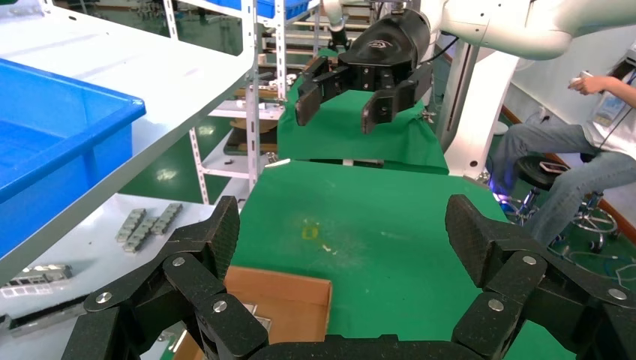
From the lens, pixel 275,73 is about 71.7 inches away.
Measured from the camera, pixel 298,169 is 35.7 inches away.
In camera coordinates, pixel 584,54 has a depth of 98.1 inches.
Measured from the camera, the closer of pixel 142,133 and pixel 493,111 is pixel 142,133.
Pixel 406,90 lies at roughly 12.4 inches from the camera.
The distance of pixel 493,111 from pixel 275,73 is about 48.1 inches.
